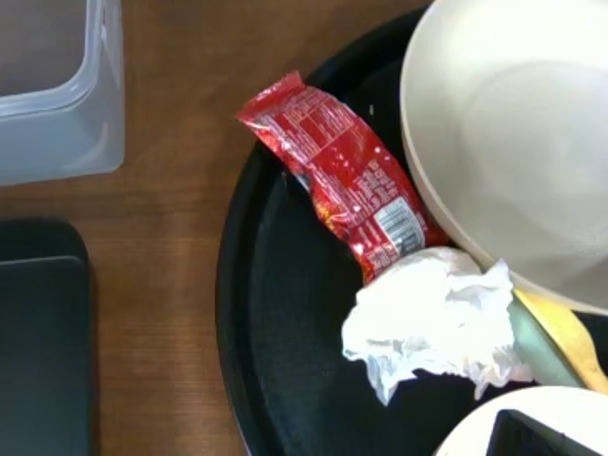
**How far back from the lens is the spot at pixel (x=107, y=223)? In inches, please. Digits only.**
11.6

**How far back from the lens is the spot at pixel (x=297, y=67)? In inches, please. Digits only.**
13.2

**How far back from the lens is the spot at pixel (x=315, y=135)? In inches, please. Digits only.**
11.1

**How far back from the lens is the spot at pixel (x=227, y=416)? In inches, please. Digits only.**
10.4

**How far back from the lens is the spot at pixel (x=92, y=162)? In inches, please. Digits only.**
11.2

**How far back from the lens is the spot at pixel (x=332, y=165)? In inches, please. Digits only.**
11.1

